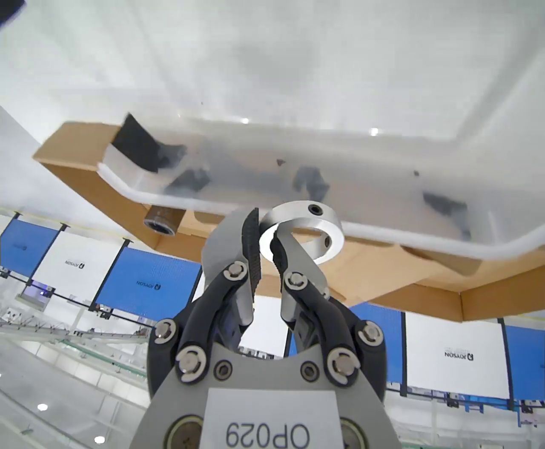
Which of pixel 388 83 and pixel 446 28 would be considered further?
pixel 388 83

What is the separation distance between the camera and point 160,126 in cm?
21.9

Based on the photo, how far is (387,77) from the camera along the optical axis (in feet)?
0.442

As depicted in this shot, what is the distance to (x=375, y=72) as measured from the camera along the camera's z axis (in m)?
0.134

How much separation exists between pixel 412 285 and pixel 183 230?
1.769ft

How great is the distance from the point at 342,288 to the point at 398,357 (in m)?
2.707

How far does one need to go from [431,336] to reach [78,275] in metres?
4.703

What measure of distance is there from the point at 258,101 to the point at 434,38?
0.412 feet

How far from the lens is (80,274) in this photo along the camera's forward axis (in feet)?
8.969

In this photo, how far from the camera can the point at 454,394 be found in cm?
217.3

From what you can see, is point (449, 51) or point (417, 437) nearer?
point (449, 51)

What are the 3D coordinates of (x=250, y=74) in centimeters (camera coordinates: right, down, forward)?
(-1.0, -12.0, 15.6)

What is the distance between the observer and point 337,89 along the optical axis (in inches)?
5.90

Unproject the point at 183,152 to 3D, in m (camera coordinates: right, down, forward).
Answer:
(-0.078, -0.074, 0.197)

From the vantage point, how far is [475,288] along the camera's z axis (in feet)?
1.247

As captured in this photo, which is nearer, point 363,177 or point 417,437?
point 363,177

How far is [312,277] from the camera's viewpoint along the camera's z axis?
0.092 meters
